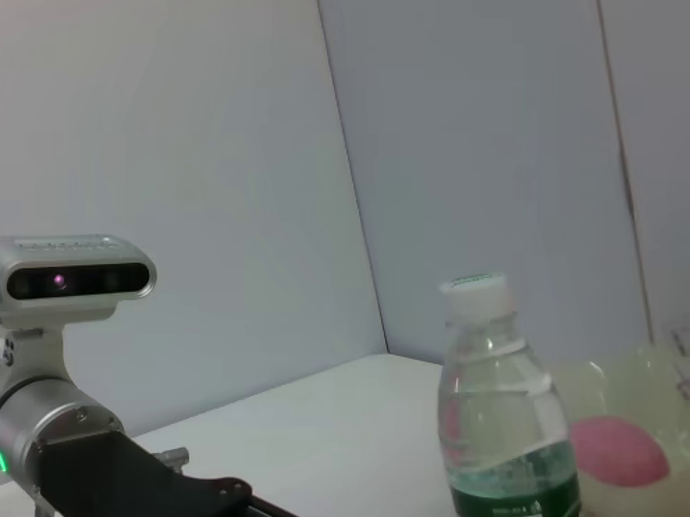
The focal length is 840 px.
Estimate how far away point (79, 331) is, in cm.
86.0
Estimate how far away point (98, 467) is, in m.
0.396
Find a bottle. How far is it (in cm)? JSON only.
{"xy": [509, 459], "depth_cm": 38.6}
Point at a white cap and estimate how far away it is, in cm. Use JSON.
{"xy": [477, 299], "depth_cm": 38.0}
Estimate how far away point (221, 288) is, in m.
0.914
